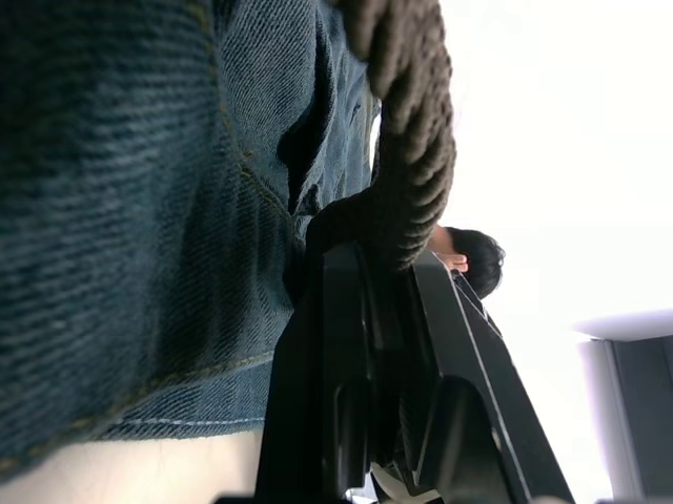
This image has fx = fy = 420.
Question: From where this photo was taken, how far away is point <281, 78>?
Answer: Point <281, 78> sits about 9.8 centimetres away.

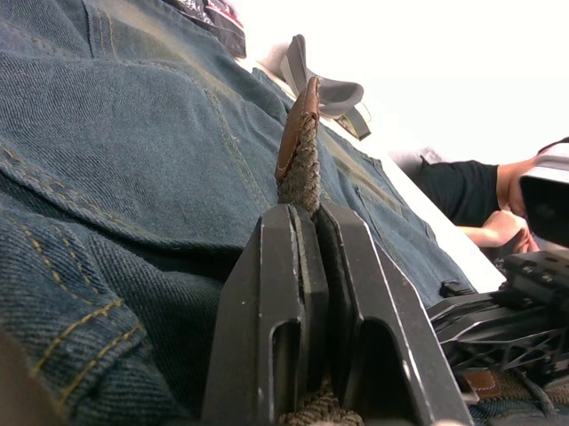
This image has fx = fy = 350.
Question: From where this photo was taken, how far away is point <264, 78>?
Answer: Point <264, 78> sits about 47.5 centimetres away.

